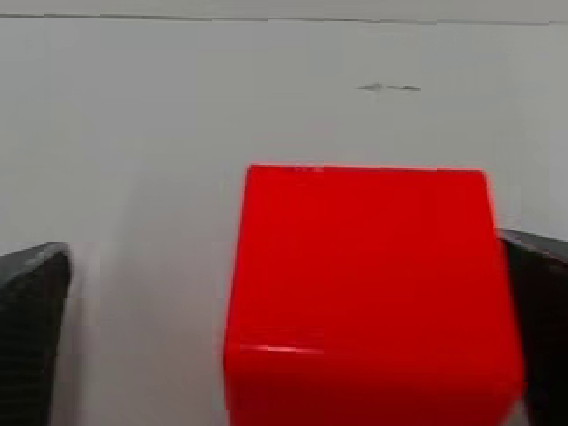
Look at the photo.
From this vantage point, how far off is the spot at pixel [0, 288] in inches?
Maybe 2.8 inches.
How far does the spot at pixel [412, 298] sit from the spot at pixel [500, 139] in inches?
My estimate is 2.5 inches.
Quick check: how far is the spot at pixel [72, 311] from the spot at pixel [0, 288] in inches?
Best guess: 1.3 inches.
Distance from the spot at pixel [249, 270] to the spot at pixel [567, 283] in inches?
That's roughly 1.5 inches.
